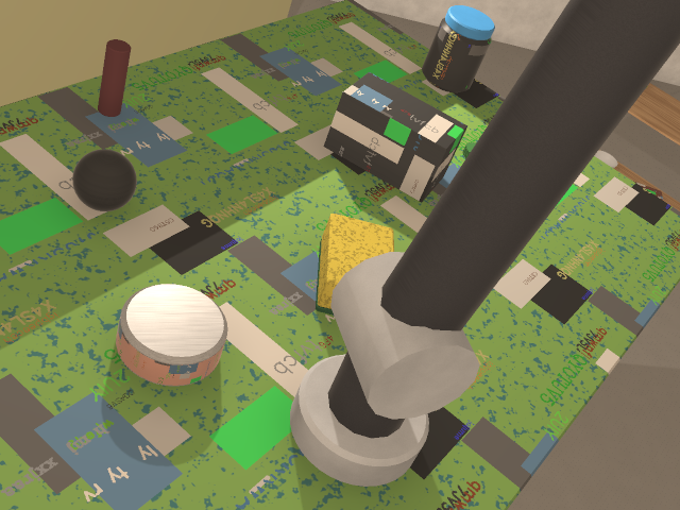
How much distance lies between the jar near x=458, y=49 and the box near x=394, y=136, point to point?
Close to 9.9 in.

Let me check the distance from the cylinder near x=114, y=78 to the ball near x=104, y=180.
I'd say 6.4 in.

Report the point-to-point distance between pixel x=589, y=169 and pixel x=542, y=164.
roughly 26.4 in

